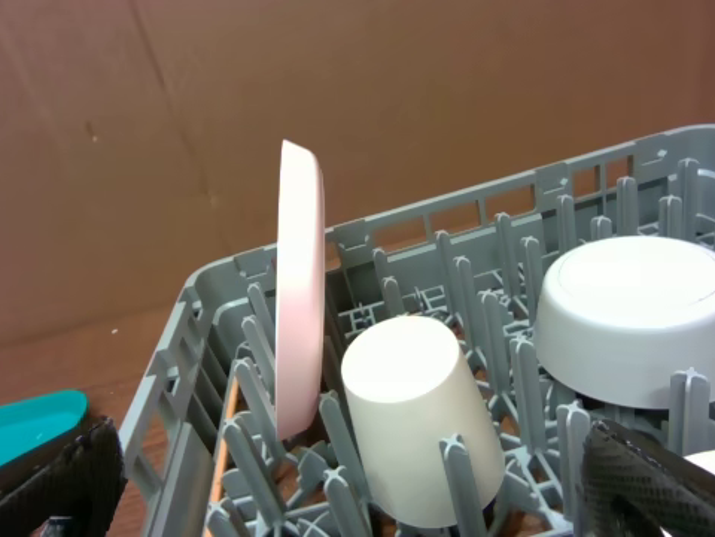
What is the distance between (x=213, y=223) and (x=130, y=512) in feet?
1.156

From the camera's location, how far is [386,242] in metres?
0.458

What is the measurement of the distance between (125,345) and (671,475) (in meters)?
0.601

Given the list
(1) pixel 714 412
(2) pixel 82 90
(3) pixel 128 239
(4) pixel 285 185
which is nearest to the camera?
(4) pixel 285 185

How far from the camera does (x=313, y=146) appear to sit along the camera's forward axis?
0.570 m

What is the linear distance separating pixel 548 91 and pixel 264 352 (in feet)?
1.458

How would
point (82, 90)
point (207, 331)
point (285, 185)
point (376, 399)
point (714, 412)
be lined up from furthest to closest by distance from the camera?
1. point (82, 90)
2. point (207, 331)
3. point (714, 412)
4. point (285, 185)
5. point (376, 399)

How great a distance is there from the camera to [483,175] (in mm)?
599

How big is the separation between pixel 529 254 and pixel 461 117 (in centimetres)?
22.8

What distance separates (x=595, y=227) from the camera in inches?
16.27

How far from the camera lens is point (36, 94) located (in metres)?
0.524

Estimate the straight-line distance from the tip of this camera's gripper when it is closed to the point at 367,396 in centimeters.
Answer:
12.2

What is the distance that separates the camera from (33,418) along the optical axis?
1.543ft

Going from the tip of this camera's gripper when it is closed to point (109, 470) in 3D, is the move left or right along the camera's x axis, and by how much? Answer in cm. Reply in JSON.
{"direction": "left", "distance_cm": 4.5}

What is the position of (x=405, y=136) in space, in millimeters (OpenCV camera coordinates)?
(57, -156, 571)

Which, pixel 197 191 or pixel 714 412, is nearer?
pixel 714 412

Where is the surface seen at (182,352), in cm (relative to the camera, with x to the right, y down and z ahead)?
(-12.7, 6.1, 35.0)

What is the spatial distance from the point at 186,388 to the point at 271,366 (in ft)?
0.200

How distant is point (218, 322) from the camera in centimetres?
43.4

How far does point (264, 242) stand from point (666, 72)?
51.8 centimetres

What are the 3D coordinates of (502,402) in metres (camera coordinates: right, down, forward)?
(0.096, 0.088, 0.321)

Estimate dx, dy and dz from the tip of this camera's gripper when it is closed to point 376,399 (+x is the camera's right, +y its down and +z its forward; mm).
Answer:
(10, 23, 117)

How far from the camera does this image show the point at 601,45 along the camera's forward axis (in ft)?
1.775

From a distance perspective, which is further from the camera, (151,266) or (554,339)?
(151,266)

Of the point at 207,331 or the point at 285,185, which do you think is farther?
the point at 207,331

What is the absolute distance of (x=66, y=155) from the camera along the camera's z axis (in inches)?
21.87

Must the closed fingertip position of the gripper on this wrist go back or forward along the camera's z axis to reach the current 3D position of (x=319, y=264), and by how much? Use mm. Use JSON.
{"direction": "forward", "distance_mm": 138}
